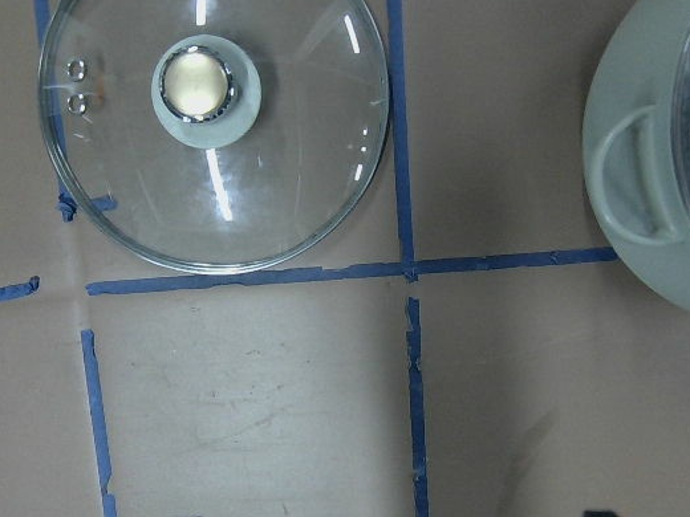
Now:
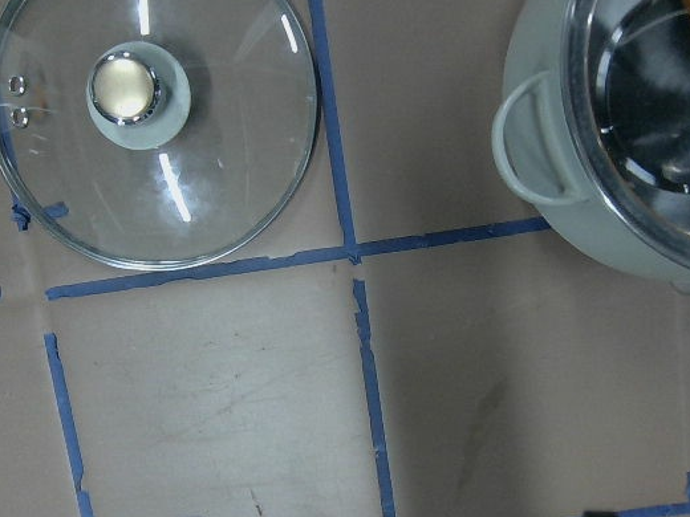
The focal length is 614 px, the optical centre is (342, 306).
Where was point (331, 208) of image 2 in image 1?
[391, 222]
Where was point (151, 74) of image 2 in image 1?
[226, 71]
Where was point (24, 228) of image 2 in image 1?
[69, 219]
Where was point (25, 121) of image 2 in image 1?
[83, 108]
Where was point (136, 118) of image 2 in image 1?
[205, 117]
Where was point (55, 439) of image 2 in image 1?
[84, 439]
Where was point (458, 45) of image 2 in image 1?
[537, 65]
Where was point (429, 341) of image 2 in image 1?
[480, 366]
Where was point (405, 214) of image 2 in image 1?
[467, 234]
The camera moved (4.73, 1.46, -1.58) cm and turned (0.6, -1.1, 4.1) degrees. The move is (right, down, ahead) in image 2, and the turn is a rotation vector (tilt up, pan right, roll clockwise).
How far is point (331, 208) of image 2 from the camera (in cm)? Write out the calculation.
Match in image 1: (391, 222)
Lens distortion: small
Without the rotation = (391, 222) rotated by (-0.6, 1.1, -4.1) degrees = (397, 225)
Shift in x = 397 - 331 = 66 px
Pixels from centre = 397 - 342 = 55 px
Depth = (focal length * move right - pixels from centre * move ahead) / shift = (614 * 4.73 - 55 * (-1.58)) / 66 = (2904.22 - (-86.9)) / 66 = 2991.12 / 66 = 45.3 cm
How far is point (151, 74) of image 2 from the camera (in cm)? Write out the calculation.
Match in image 1: (226, 71)
Lens distortion: small
Without the rotation = (226, 71) rotated by (-0.6, 1.1, -4.1) degrees = (222, 88)
Shift in x = 222 - 151 = 71 px
Pixels from centre = 222 - 342 = -120 px
Depth = (focal length * move right - pixels from centre * move ahead) / shift = (614 * 4.73 - (-120) * (-1.58)) / 71 = (2904.22 - 189.6) / 71 = 2714.62 / 71 = 38.2 cm
